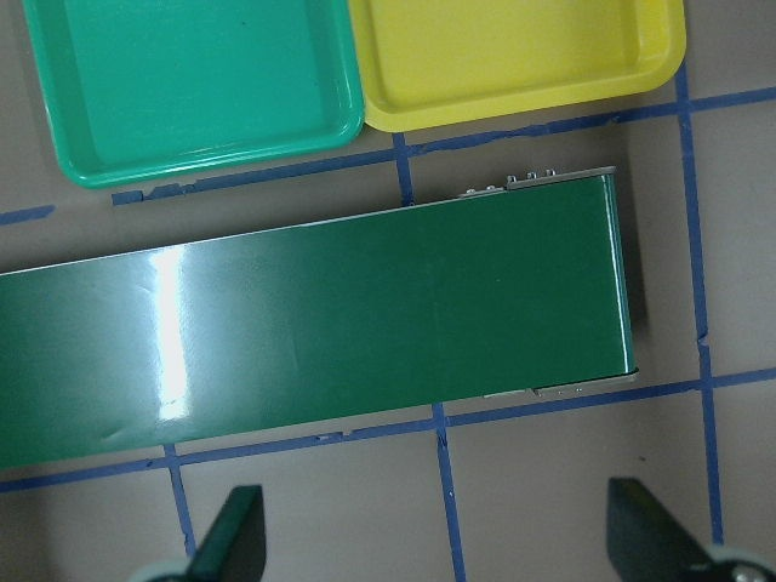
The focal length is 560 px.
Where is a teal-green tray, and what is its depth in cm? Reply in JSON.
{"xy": [165, 87], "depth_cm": 46.5}
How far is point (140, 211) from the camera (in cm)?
48.2
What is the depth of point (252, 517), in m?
0.13
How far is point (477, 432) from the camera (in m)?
0.51
